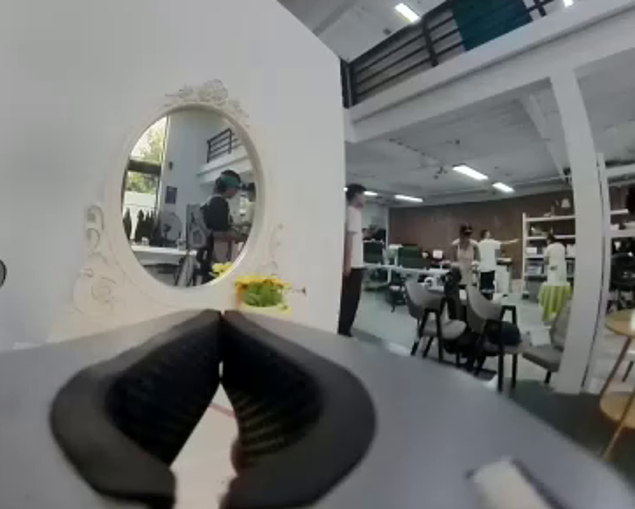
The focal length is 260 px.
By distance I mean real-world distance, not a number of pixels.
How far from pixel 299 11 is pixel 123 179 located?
15.412 feet

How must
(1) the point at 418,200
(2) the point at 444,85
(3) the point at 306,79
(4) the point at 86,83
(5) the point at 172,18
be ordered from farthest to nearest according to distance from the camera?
(1) the point at 418,200 → (2) the point at 444,85 → (3) the point at 306,79 → (5) the point at 172,18 → (4) the point at 86,83

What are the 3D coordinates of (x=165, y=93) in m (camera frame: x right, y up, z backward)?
(-0.418, 0.456, -0.574)

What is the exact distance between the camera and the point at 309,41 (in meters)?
0.996

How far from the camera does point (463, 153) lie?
4.160 m

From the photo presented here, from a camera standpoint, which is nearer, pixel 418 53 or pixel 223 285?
pixel 223 285

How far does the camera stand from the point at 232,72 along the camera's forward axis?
0.718 metres

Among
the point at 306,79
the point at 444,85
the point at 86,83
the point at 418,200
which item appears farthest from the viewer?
the point at 418,200

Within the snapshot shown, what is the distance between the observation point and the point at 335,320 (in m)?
1.227

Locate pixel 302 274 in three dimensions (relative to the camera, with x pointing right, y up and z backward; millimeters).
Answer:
(-54, -76, -1029)

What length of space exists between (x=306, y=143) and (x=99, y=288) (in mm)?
876

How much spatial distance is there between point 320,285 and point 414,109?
2602 millimetres

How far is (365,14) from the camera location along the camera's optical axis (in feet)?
11.674

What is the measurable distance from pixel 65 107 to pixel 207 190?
0.491m

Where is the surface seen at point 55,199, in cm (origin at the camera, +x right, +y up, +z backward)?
(-62.5, 9.8, -42.6)

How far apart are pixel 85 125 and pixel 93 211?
0.238 metres

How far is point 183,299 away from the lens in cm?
70.3

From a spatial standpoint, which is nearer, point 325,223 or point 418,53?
point 325,223

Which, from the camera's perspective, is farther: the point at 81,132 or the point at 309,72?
the point at 309,72

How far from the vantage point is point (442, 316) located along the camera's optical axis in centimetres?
226.9

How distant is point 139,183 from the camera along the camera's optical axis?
59.5cm

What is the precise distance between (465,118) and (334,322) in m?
2.849

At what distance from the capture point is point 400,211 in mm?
5930
